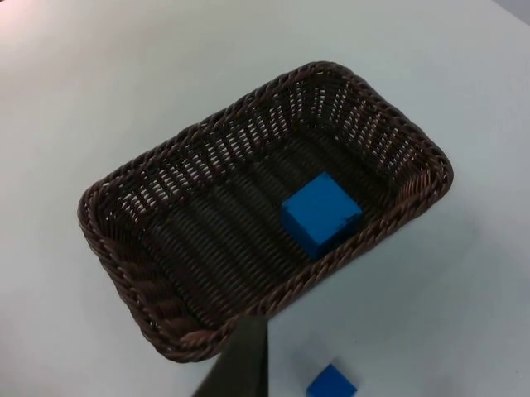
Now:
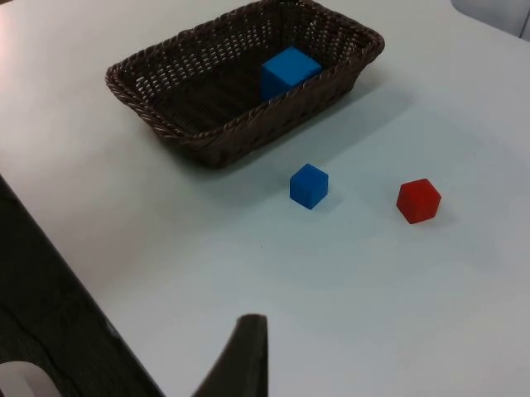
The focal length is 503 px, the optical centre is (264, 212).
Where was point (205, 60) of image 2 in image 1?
[213, 159]
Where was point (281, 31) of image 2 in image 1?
[315, 105]
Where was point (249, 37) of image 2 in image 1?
[273, 121]
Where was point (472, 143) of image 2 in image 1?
out of view
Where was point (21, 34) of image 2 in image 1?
out of view
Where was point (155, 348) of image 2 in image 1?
out of view
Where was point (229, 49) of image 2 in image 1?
[245, 140]
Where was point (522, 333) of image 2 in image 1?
out of view
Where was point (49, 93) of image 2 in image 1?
[20, 180]
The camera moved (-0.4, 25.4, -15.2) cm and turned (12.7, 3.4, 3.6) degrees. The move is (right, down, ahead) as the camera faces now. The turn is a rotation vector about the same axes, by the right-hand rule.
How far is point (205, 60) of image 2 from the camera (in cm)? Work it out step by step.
Match in image 1: (213, 159)
Lens distortion: small
Without the rotation = (213, 159) rotated by (-12.7, -3.4, -3.6) degrees = (183, 275)
Parallax in y = 275 - 60 = 215 px
Pixels from centre = 275 - 212 = 63 px
Depth = (focal length · move down - pixels from centre · move ahead) / parallax = (503 · 25.4 - 63 · (-15.2)) / 215 = (12776.2 - (-957.6)) / 215 = 13733.8 / 215 = 63.9 cm
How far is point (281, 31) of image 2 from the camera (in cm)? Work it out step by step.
Match in image 1: (315, 105)
Lens distortion: small
Without the rotation = (315, 105) rotated by (-12.7, -3.4, -3.6) degrees = (281, 216)
Parallax in y = 216 - 31 = 185 px
Pixels from centre = 216 - 212 = 4 px
Depth = (focal length · move down - pixels from centre · move ahead) / parallax = (503 · 25.4 - 4 · (-15.2)) / 185 = (12776.2 - (-60.8)) / 185 = 12837 / 185 = 69.4 cm
